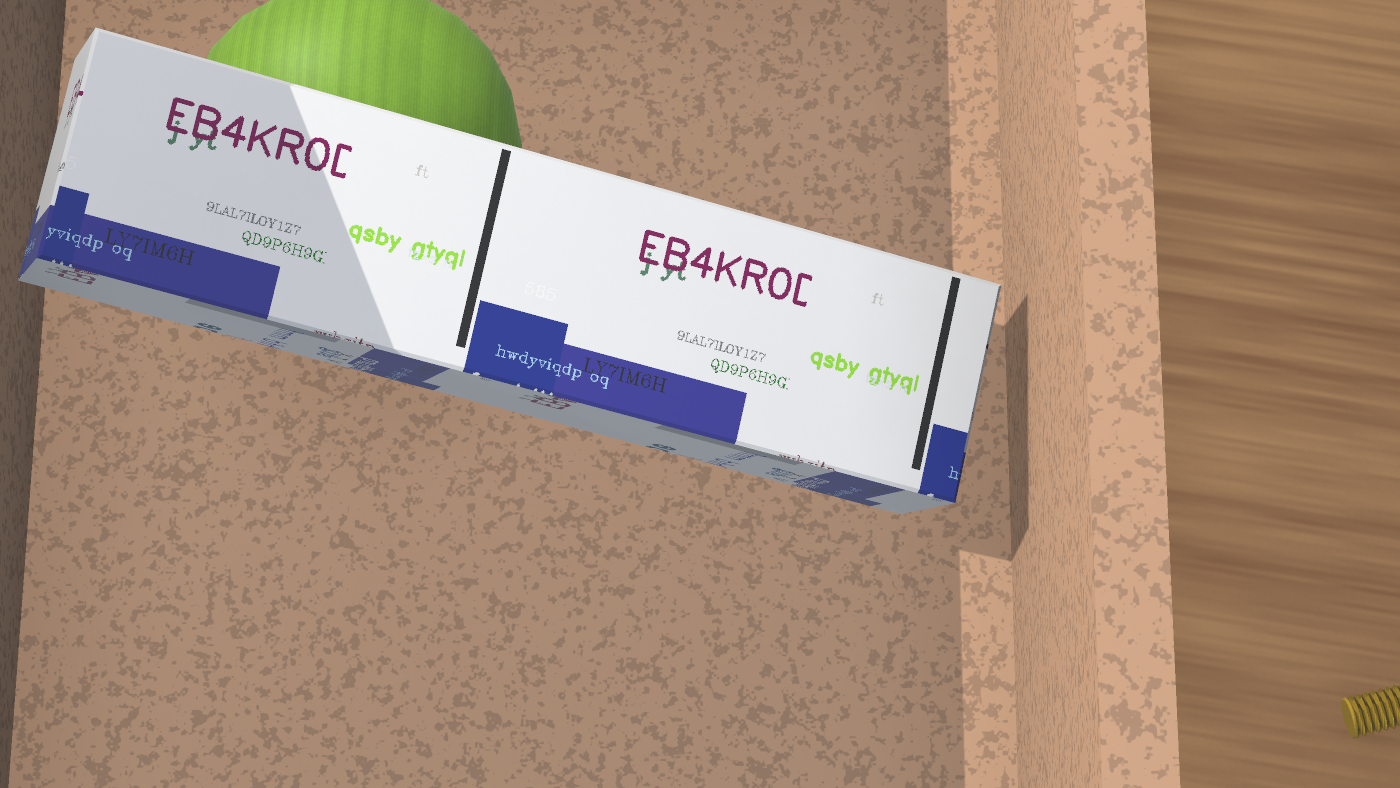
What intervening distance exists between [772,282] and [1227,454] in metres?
0.149

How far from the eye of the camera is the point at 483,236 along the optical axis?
768 millimetres

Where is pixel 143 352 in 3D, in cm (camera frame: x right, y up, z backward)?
(-13.5, 1.0, -89.0)

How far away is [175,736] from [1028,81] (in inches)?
9.84

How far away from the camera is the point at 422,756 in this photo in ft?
2.795

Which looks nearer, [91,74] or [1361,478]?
[91,74]

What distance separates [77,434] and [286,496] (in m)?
0.054

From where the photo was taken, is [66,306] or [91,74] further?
[66,306]

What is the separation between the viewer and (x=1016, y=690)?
85.0 centimetres

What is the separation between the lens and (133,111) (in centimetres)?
74.9

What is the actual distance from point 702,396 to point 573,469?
105 mm

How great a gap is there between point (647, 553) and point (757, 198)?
0.095 metres

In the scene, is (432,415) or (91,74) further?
(432,415)

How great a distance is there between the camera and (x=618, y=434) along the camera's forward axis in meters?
0.802

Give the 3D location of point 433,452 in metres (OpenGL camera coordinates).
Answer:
(-0.064, -0.014, -0.879)

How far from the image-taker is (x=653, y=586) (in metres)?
0.866

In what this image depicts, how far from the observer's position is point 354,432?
88.1 cm

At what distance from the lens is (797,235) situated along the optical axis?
0.788 metres

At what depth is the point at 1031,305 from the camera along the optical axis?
793mm

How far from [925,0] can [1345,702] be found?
207mm

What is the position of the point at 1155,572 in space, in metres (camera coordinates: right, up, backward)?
(0.079, -0.031, -0.636)
